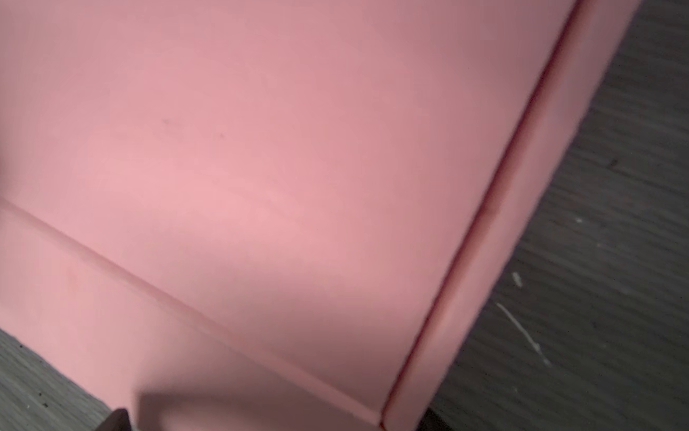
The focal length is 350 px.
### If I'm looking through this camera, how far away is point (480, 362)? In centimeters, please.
11.4 cm

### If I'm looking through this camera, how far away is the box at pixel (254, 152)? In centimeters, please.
7.2 cm

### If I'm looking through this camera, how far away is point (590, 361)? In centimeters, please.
11.1 cm

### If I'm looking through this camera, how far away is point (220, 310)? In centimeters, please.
7.7 cm

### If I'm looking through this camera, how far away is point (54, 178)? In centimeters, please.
7.7 cm

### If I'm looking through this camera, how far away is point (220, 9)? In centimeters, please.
7.0 cm

